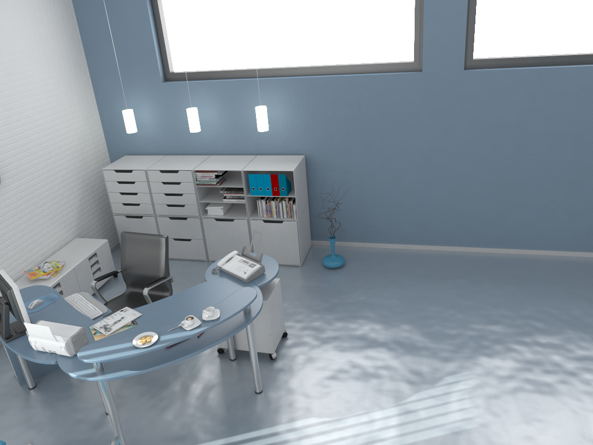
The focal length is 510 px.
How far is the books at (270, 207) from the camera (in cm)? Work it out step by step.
Edge pixels: (268, 199), (270, 217)
Real size ≈ 20.1 cm
Size in the image = √((270 − 268)² + (217 − 199)²) = 18 px
Depth = focal length × real size ÷ size in the image = 510 × 20.1 ÷ 18 = 569.5 cm
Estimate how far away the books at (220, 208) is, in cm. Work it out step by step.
Edge pixels: (206, 207), (229, 208)
Real size ≈ 27.5 cm
Size in the image = √((229 − 206)² + (208 − 207)²) = 23 px
Depth = focal length × real size ÷ size in the image = 510 × 27.5 ÷ 23 = 609.8 cm
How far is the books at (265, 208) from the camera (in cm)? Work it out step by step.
Edge pixels: (264, 197), (265, 217)
Real size ≈ 22.0 cm
Size in the image = √((265 − 264)² + (217 − 197)²) = 20 px
Depth = focal length × real size ÷ size in the image = 510 × 22.0 ÷ 20 = 561.0 cm
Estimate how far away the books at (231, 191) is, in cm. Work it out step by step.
Edge pixels: (219, 191), (244, 191)
Real size ≈ 27.0 cm
Size in the image = 244 − 219 = 25 px
Depth = focal length × real size ÷ size in the image = 510 × 27.0 ÷ 25 = 550.8 cm
